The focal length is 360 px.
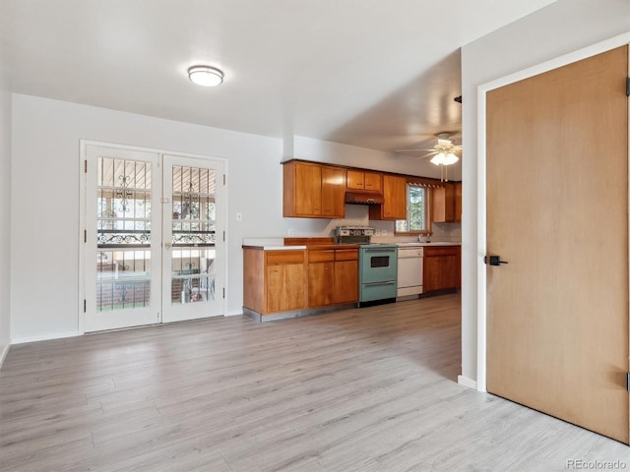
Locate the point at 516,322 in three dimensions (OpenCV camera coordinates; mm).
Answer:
(1314, 562, 2361)

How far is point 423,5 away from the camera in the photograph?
224 cm

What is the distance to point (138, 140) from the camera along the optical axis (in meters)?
4.28

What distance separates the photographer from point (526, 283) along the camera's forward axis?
7.59 ft

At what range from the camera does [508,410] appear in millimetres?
2271

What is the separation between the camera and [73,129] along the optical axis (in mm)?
3920

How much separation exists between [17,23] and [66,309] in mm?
2738

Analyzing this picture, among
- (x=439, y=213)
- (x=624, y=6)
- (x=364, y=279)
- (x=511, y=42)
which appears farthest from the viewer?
(x=439, y=213)

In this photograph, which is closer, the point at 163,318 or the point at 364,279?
the point at 163,318

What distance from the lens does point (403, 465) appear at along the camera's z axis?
1.73 m

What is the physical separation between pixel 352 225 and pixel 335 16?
395cm

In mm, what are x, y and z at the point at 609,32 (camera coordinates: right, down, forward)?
(1584, -1092, 1943)

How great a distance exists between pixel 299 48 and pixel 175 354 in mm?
2839

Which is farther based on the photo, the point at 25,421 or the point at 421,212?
the point at 421,212

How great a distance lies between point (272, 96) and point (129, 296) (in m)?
2.82

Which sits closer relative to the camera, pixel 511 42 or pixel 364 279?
pixel 511 42

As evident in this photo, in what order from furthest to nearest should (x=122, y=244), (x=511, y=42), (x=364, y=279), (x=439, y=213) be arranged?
1. (x=439, y=213)
2. (x=364, y=279)
3. (x=122, y=244)
4. (x=511, y=42)

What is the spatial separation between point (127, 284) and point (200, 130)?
212cm

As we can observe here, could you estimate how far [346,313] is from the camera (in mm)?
5105

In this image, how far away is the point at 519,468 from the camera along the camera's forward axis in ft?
5.62

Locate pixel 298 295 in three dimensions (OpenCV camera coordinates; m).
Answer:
(-0.22, 0.80, 4.85)

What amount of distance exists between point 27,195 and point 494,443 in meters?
4.55

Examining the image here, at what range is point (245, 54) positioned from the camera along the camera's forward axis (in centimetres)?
283
